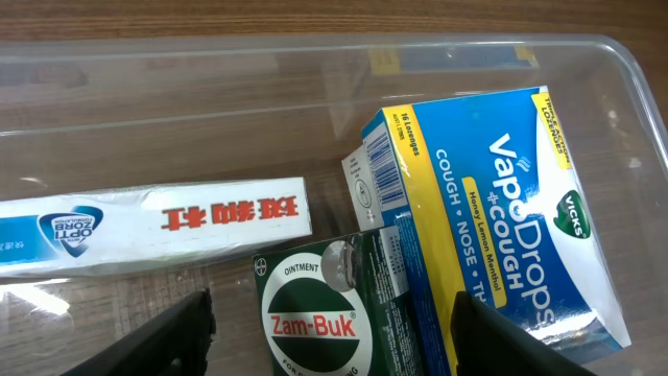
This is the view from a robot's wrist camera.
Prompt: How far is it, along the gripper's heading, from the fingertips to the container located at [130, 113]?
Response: About 0.097m, forward only.

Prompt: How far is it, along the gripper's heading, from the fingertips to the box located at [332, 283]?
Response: About 0.019m, forward only.

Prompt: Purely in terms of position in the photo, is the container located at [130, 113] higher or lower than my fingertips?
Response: The container located at [130, 113] is higher in the photo.

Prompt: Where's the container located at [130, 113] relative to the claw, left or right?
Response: For the container located at [130, 113], it's left.

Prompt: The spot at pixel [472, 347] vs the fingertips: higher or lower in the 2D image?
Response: In the 2D image, the spot at pixel [472, 347] appears lower than the fingertips.

